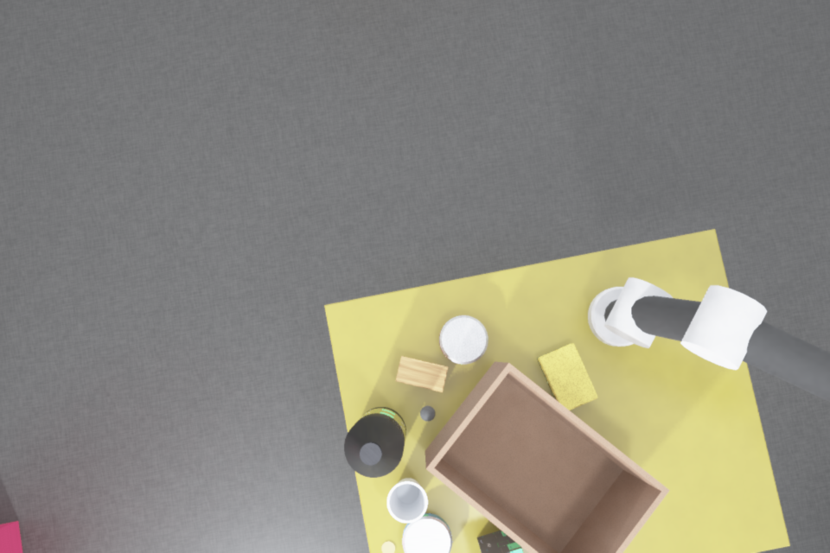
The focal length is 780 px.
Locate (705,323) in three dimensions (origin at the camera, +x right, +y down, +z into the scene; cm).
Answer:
(38.3, 6.2, 102.5)

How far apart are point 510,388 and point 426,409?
15.4 centimetres

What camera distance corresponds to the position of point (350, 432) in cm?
114.1

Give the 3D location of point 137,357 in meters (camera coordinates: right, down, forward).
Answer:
(-0.760, 0.222, 2.138)

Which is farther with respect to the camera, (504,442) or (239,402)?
(239,402)

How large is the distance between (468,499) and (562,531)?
0.295 meters

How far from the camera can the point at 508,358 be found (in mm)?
1388

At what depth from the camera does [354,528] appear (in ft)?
6.853

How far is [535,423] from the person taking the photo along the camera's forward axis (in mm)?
1373

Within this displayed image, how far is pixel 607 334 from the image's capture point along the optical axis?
53.41 inches

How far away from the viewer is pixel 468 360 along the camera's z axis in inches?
53.28

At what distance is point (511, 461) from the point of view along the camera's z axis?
136.7 cm

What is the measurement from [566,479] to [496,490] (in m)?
0.124

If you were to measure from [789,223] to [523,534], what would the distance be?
1.401 meters

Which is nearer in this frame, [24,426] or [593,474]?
[593,474]

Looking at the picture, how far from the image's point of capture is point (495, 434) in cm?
137.2
